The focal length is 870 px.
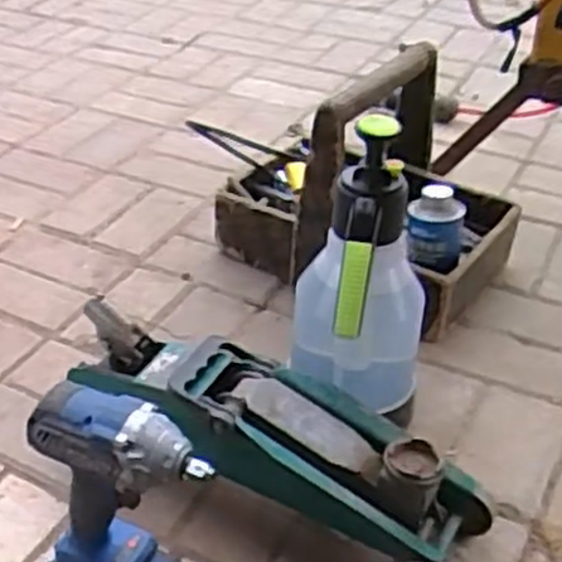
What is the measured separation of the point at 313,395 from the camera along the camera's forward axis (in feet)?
2.787

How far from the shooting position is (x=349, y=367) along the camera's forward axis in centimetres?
98.0

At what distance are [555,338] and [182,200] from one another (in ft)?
1.879

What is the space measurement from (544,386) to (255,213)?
16.47 inches

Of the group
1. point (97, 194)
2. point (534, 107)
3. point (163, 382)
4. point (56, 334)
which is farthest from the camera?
point (534, 107)

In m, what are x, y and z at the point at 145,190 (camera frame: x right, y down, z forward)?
(-0.216, -0.143, 1.370)

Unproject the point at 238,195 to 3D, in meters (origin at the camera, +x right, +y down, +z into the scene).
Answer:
(-0.059, -0.116, 1.190)

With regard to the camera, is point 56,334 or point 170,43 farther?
point 170,43

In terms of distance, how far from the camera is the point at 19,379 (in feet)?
3.230

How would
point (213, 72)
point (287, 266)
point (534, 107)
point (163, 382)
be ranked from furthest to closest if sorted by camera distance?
point (213, 72), point (534, 107), point (287, 266), point (163, 382)

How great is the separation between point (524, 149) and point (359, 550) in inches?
38.30

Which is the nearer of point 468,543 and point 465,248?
point 468,543

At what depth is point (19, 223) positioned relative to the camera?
4.102 feet

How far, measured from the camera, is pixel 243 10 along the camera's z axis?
2.114 m

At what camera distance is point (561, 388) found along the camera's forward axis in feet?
3.466

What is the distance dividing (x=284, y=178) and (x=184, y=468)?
28.24 inches

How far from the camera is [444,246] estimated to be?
1.101 metres

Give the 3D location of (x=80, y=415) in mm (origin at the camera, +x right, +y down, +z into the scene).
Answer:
(-148, 99, 625)

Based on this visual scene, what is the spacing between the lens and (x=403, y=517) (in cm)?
78.0

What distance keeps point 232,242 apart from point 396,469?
51.7 centimetres

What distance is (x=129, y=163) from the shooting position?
144.4cm

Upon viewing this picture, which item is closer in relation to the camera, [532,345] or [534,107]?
[532,345]

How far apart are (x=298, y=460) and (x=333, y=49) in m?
1.364
